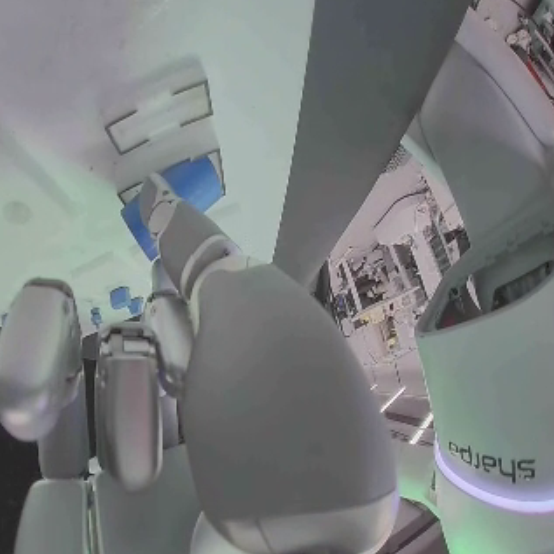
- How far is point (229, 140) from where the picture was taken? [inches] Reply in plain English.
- Close to 6 inches.
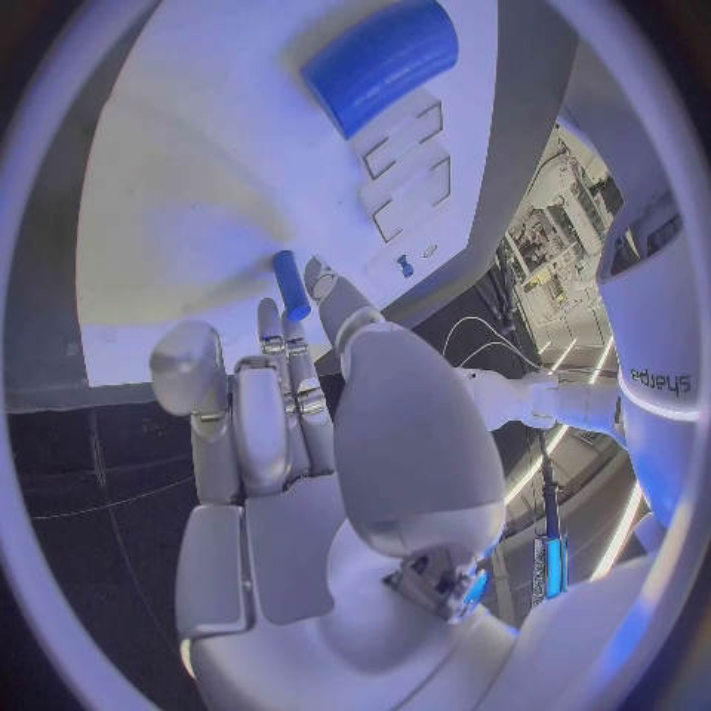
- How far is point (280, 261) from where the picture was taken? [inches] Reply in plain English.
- Close to 5 inches.
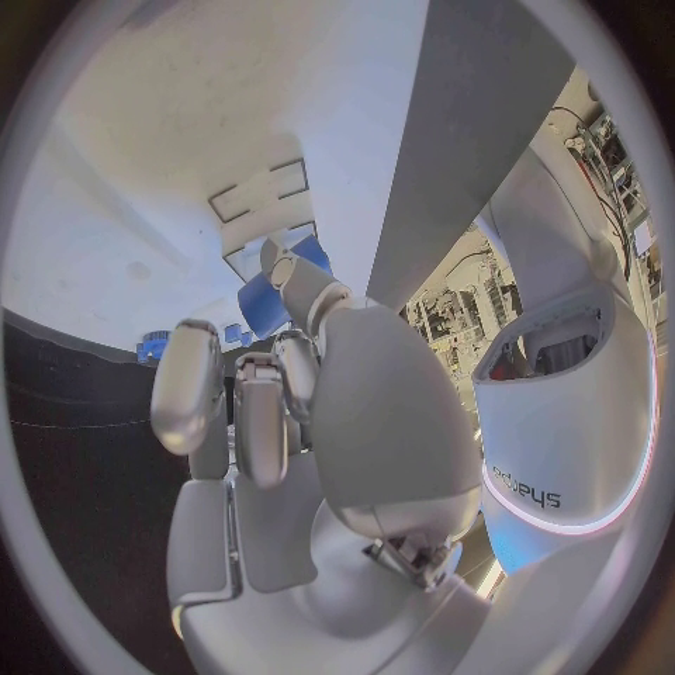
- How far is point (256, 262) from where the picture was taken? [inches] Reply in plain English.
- Close to 5 inches.
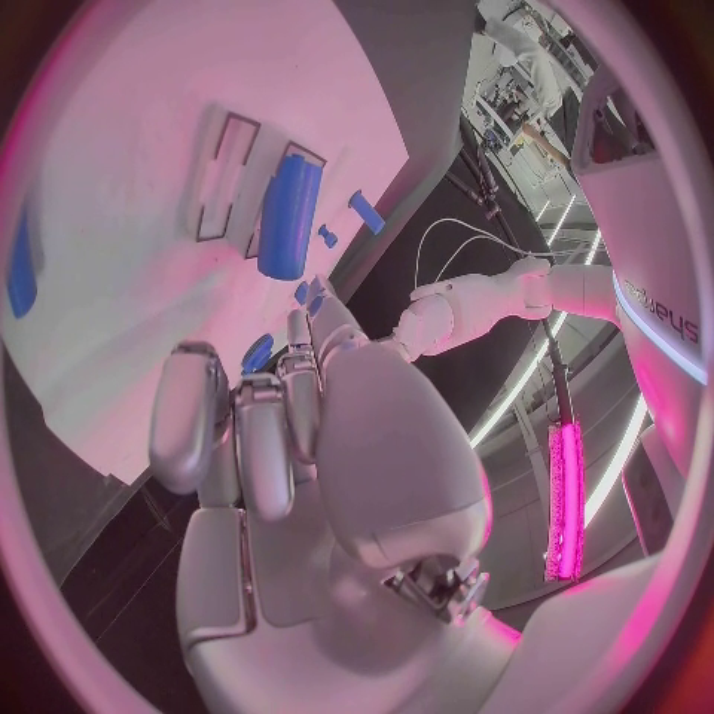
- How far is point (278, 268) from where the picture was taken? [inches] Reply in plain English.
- Close to 4 inches.
